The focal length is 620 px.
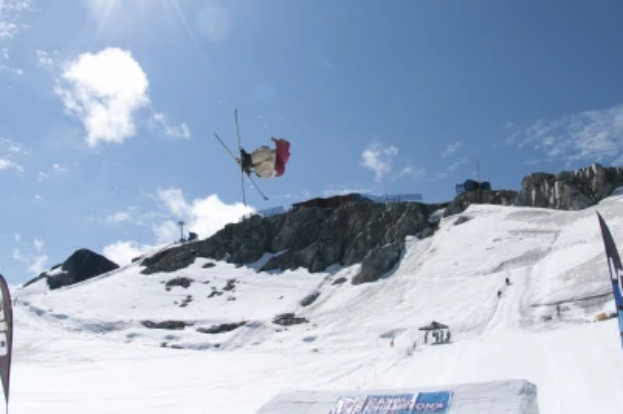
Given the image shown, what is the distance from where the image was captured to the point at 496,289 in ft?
168

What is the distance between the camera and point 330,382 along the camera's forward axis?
2885 centimetres

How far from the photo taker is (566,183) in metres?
78.9

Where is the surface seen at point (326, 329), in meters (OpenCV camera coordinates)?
(1.24, 10.11, 53.66)

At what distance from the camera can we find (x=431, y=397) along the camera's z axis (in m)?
16.0

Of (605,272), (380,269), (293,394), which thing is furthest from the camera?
(380,269)

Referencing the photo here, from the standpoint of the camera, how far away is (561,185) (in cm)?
7887

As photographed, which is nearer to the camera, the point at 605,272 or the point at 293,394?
the point at 293,394

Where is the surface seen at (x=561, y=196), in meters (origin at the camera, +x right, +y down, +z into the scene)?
(31.09, -1.50, 78.07)

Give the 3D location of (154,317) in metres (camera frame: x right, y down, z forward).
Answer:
(-17.04, 11.74, 69.04)

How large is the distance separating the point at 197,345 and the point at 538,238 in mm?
34147

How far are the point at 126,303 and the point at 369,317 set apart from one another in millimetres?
33897

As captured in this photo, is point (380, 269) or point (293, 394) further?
point (380, 269)

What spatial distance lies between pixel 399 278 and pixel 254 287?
23.5 metres

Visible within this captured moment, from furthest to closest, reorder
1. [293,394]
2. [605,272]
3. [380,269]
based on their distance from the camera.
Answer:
1. [380,269]
2. [605,272]
3. [293,394]

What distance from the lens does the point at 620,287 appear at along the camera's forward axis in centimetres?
913

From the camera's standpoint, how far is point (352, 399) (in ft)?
55.6

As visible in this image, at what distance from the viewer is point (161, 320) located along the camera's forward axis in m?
67.0

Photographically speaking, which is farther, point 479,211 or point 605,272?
point 479,211

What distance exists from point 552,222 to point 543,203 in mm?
13877

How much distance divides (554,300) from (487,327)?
4814mm

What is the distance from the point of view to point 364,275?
234ft

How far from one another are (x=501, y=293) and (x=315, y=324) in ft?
56.4
